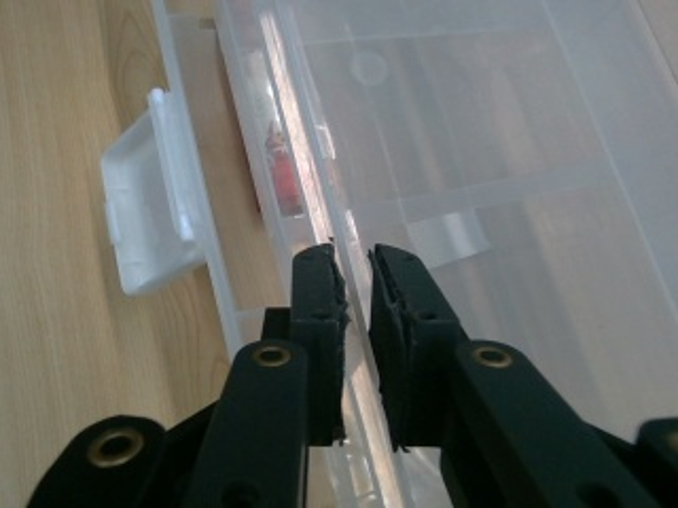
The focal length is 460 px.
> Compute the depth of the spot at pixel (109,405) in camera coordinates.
roughly 21.6 centimeters
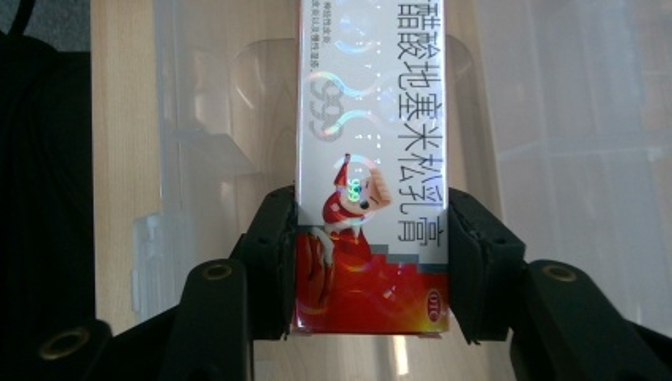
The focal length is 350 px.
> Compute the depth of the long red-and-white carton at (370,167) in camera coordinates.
roughly 9.5 centimeters
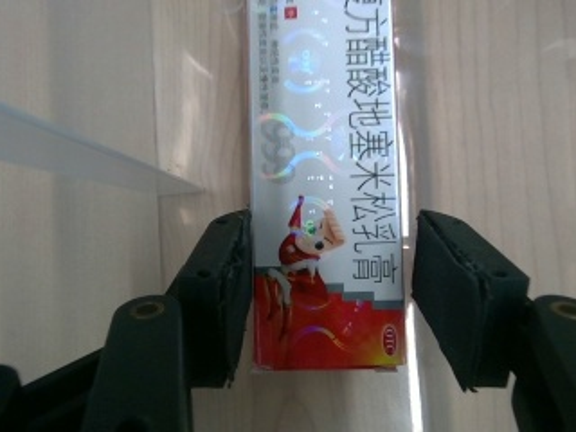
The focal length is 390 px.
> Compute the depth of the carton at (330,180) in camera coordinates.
roughly 8.9 centimeters
